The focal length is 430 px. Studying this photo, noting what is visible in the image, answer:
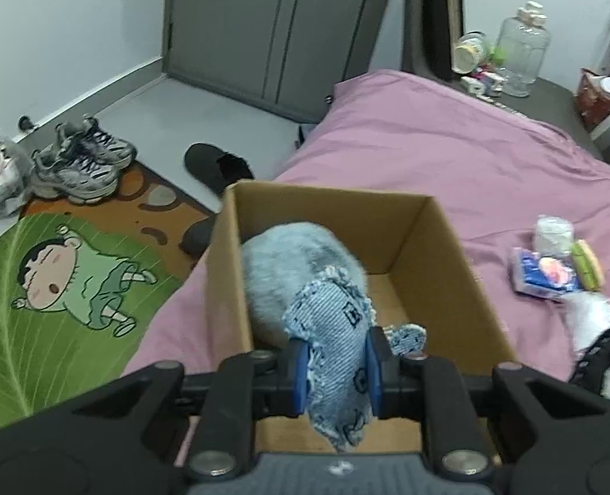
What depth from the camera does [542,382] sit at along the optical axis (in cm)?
7.9

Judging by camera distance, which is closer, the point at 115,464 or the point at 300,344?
the point at 115,464

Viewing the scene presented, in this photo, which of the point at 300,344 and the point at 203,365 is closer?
the point at 300,344

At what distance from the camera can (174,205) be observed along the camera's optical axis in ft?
3.493

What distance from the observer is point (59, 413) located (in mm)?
67

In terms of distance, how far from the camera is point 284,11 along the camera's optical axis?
123.1 cm

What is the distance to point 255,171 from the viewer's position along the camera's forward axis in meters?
1.228

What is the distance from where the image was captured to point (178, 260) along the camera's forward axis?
0.948 metres

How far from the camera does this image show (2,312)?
29.57 inches

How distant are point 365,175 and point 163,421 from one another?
0.425 m

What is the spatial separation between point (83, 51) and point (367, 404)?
1.378 meters

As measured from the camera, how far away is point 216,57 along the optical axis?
1.433 meters

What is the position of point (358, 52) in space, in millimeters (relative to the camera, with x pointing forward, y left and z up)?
(1227, -156, 597)

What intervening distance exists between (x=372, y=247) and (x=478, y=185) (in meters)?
0.232

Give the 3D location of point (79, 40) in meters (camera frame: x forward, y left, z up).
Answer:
(1.077, 0.701, 0.616)

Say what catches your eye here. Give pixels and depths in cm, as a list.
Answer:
- open brown cardboard box (437, 248): 31.2 cm

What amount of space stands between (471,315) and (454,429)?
222 millimetres

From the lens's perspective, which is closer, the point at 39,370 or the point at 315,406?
the point at 315,406
